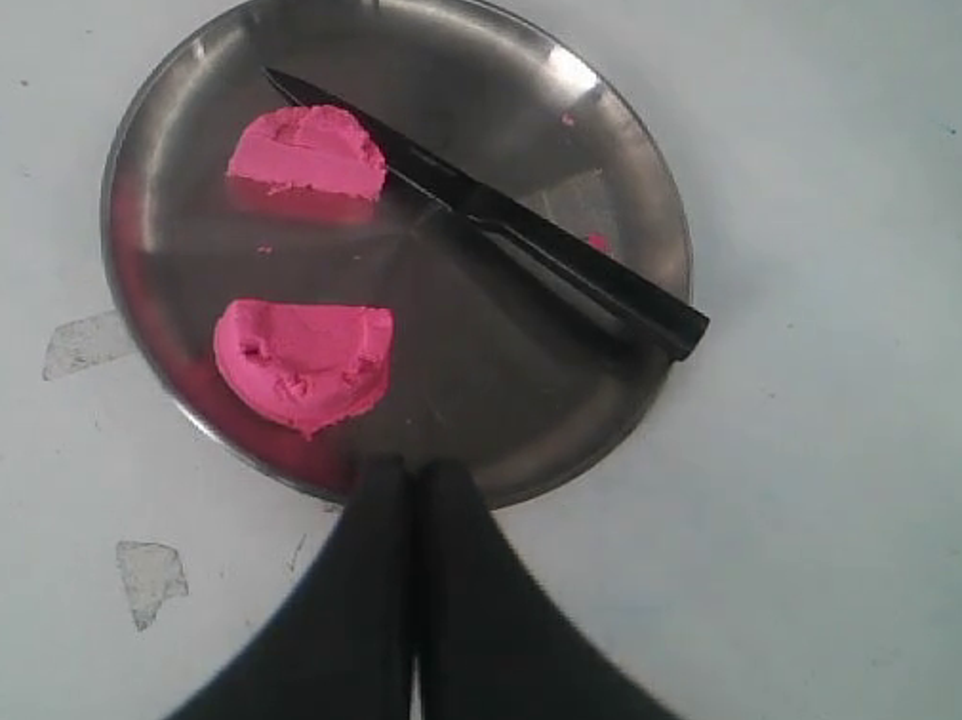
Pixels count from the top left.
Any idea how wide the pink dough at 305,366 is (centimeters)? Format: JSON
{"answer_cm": 6.6}
